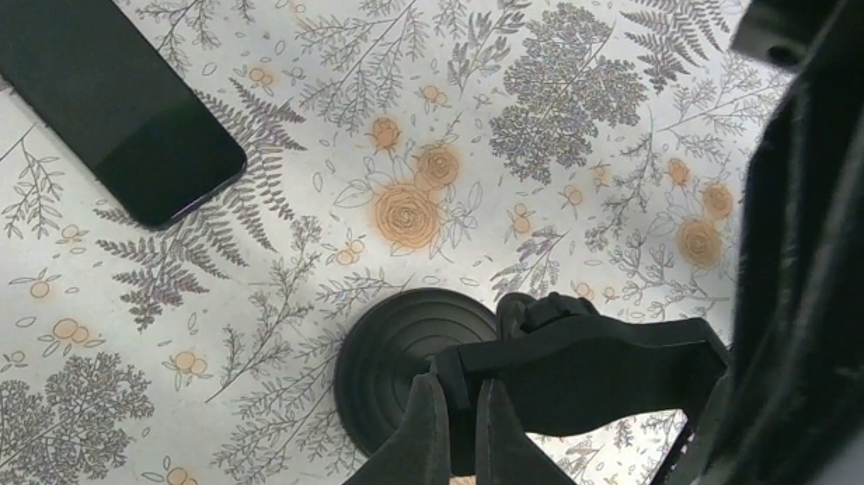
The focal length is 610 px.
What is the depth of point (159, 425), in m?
0.32
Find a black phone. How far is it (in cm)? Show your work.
Position in the image: (56, 37)
Endpoints: (59, 136), (153, 50)
Apparent size = √((153 − 59)² + (136 − 50)²) = 127 px
Actual size ≈ 7.1 cm
Depth = focal length × actual size ÷ apparent size = 610 × 7.1 ÷ 127 = 34.1 cm
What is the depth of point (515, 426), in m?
0.11
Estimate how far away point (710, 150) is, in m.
0.47
